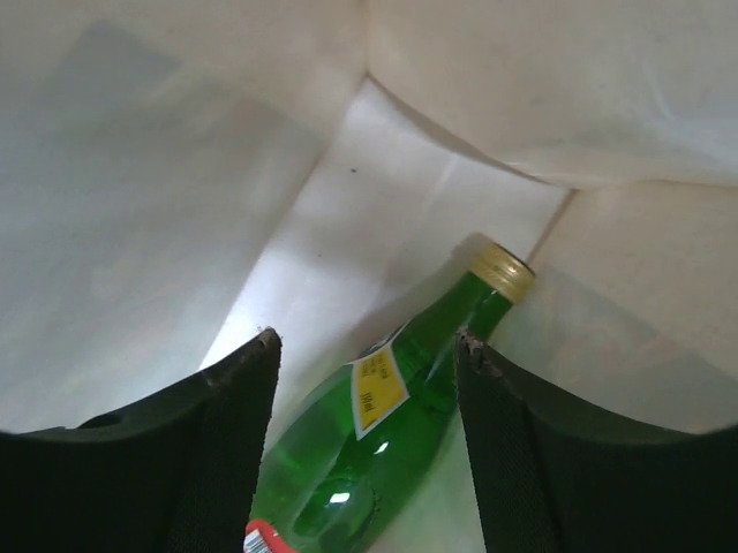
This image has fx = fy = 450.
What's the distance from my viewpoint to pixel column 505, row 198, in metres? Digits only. 0.213
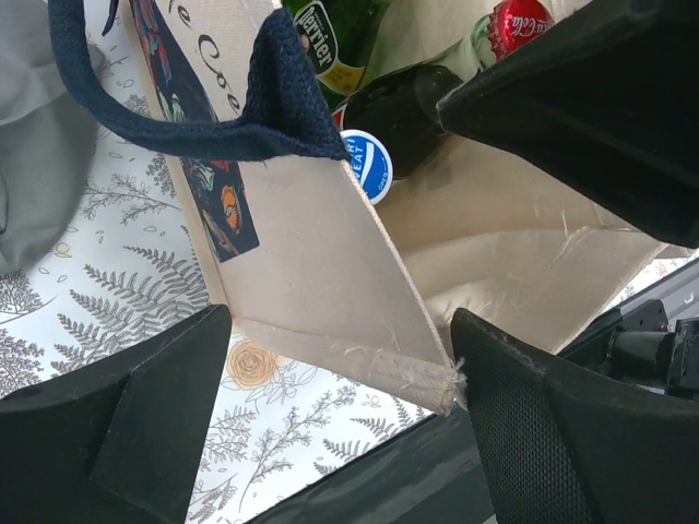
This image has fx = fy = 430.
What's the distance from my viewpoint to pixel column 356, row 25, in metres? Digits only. 0.231
